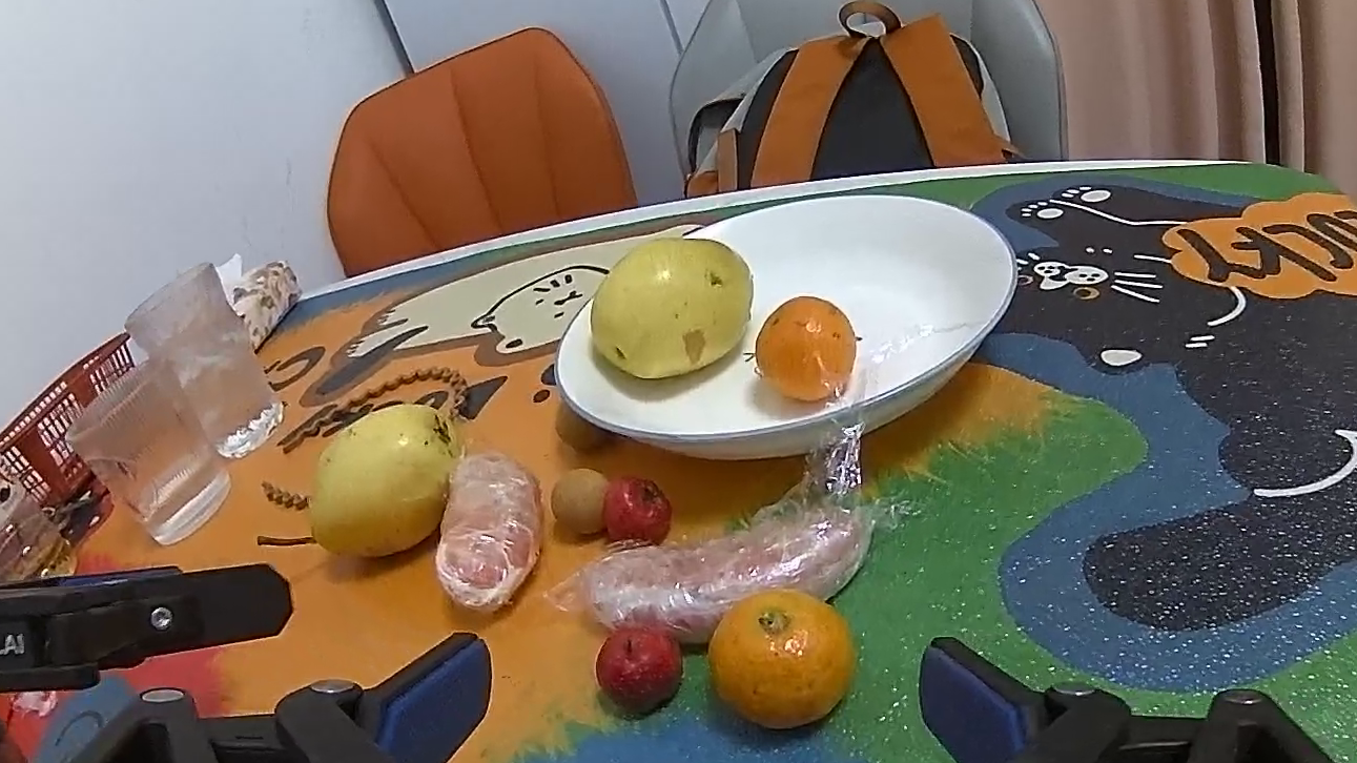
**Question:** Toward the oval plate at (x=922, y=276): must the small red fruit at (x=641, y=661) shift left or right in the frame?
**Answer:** right

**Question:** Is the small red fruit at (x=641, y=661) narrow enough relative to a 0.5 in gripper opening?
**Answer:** no

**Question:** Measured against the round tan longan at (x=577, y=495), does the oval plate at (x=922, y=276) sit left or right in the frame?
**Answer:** right

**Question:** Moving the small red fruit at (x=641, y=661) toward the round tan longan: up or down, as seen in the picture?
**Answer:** up

